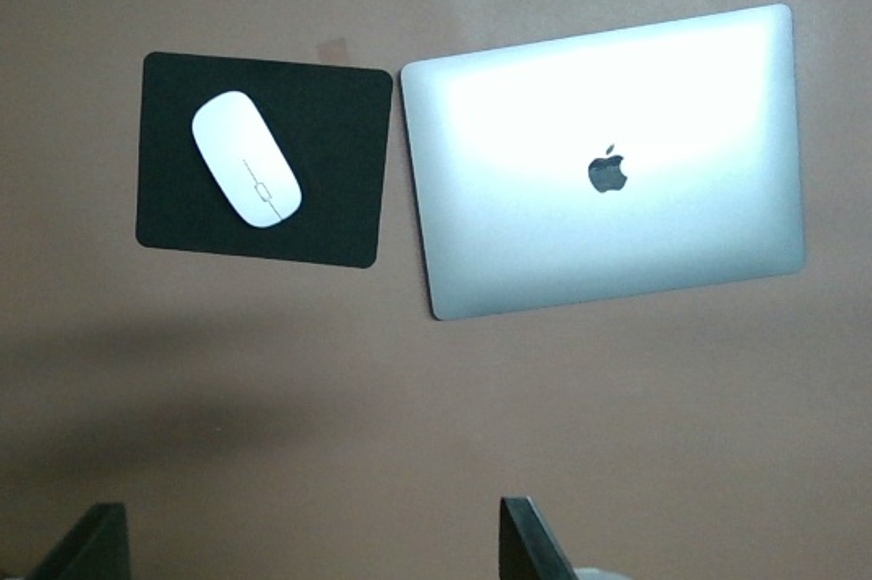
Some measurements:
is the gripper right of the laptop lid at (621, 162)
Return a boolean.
False

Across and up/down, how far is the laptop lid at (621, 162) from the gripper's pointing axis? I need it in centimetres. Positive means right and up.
(22.1, 12.3)

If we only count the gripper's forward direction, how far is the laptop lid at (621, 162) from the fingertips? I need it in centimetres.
35.1

